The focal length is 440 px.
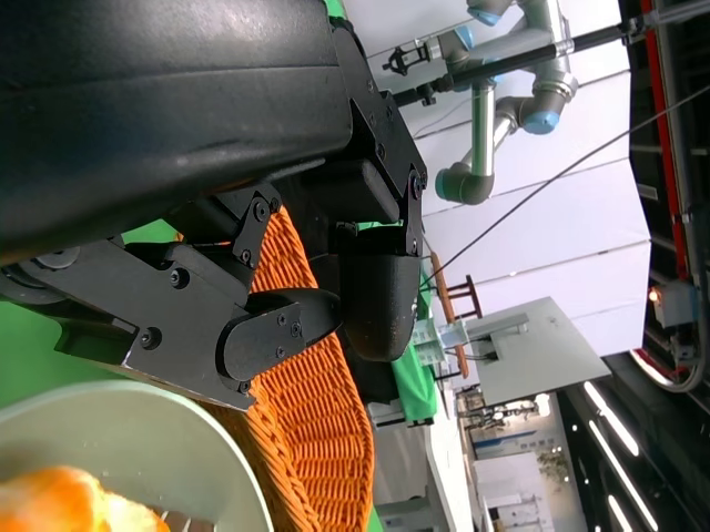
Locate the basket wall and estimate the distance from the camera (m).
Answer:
(311, 431), 0.429 m

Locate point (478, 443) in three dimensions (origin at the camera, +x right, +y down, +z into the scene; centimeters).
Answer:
(135.9, 207.4, 508.3)

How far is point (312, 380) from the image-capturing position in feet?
1.40

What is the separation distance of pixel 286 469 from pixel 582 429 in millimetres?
5617

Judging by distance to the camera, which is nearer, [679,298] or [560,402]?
[679,298]

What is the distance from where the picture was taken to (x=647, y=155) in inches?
157.25

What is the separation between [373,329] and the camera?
0.14 metres

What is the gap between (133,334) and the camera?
0.267ft

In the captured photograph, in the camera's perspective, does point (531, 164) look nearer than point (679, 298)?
Yes

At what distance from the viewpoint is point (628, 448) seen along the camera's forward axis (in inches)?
188.88

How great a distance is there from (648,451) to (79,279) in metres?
5.97

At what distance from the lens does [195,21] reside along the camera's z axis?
0.212 ft

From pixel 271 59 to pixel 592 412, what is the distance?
5.82 meters

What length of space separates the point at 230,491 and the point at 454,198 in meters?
1.38

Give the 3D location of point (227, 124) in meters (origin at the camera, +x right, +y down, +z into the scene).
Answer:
(-0.022, -0.023, 0.070)

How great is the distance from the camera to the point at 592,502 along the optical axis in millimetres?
4912

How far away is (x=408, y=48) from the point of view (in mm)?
1284

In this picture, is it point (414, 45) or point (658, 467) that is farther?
point (658, 467)
